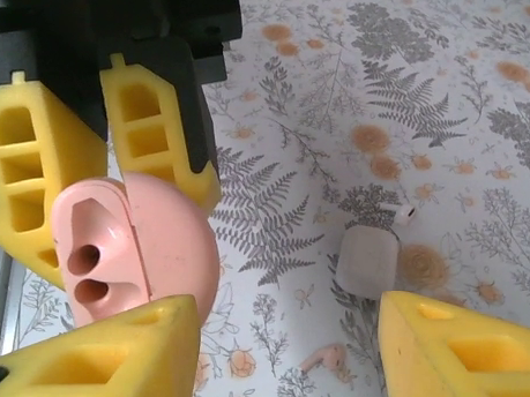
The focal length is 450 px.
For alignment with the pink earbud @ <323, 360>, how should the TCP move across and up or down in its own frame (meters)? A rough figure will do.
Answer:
right by 0.03 meters / down by 0.20 meters
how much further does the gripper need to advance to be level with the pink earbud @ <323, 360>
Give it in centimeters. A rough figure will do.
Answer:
15 centimeters
